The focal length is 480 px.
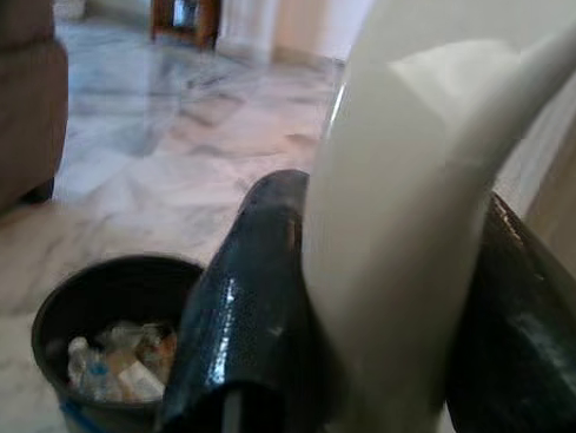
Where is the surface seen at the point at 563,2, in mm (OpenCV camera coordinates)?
(38, -30, 64)

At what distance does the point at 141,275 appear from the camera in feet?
2.65

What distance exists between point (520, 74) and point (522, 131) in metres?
0.01

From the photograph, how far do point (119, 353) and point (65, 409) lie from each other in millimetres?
206

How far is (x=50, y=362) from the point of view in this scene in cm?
66.8

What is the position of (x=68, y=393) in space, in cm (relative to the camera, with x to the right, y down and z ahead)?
(-25.4, 20.4, 56.8)

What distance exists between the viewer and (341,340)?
6.3cm

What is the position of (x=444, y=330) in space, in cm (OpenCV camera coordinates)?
(2.1, 1.5, 6.4)

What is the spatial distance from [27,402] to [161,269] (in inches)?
13.79

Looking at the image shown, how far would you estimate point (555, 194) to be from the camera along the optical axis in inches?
34.28

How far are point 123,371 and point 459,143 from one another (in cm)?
78.8

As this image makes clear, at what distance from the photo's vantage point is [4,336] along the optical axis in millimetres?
949

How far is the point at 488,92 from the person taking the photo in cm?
7.0

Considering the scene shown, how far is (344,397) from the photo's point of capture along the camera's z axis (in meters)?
0.07

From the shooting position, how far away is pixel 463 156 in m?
0.07

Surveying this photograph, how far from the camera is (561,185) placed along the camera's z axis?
0.86m
